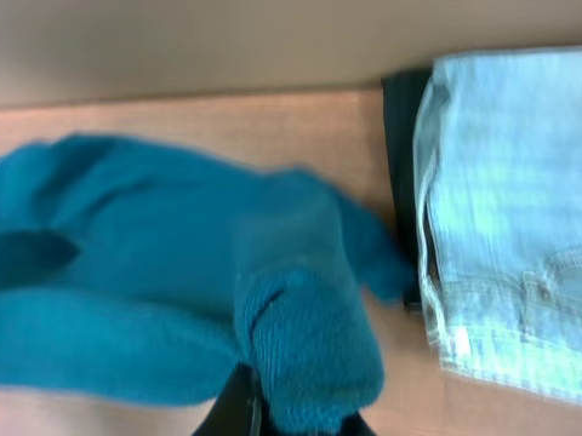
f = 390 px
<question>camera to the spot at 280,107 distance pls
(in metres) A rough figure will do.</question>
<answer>It's about 0.47 m away.</answer>
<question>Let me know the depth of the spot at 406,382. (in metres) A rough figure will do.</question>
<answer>The depth is 0.37 m.</answer>
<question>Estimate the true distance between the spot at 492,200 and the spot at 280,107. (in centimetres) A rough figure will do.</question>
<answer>Close to 26 cm.</answer>
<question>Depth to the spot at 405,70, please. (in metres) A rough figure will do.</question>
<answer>Close to 0.41 m.</answer>
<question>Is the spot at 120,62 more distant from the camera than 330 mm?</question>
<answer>yep</answer>
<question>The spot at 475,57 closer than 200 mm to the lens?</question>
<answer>nope</answer>
